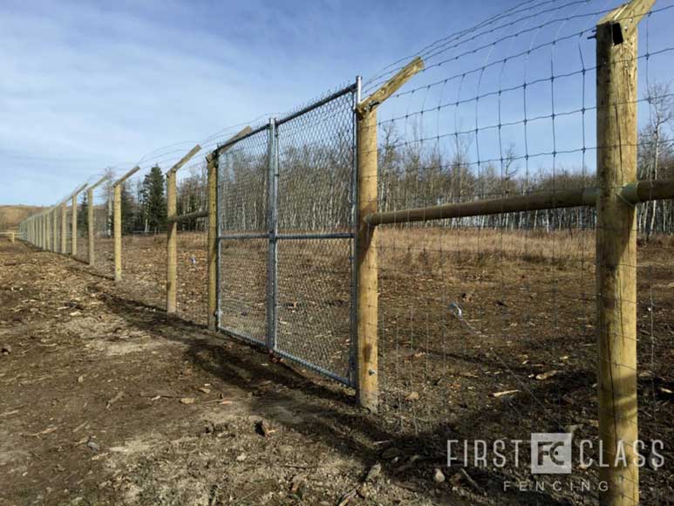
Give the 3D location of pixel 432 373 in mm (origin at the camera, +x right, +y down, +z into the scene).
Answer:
(882, 1120, 4426)

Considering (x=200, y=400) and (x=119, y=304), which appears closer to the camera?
(x=200, y=400)

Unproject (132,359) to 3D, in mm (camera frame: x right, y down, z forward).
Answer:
(-2197, 1146, 5117)

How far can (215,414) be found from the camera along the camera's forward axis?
360 cm

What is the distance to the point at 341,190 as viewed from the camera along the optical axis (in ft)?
12.8

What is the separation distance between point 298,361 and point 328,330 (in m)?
1.34

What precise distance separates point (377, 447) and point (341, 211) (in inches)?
70.9

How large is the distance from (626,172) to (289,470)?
2.30 meters

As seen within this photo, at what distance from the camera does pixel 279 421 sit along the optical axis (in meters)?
3.45

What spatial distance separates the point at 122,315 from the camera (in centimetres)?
750

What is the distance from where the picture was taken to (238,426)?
11.1ft

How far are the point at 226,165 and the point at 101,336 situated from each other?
274cm

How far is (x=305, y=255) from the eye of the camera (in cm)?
491

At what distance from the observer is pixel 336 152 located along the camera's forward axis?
13.1ft

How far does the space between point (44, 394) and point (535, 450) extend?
3925mm

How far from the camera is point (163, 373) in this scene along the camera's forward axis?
464 cm

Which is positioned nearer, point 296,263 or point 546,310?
point 296,263

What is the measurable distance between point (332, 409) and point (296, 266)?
5.76ft

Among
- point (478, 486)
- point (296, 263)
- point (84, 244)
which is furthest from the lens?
point (84, 244)

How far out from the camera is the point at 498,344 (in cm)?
558

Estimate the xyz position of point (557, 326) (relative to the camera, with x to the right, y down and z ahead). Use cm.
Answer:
(309, 103, 669)

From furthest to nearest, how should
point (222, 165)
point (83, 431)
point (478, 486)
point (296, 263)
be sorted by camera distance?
point (222, 165)
point (296, 263)
point (83, 431)
point (478, 486)

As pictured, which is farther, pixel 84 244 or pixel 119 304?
pixel 84 244
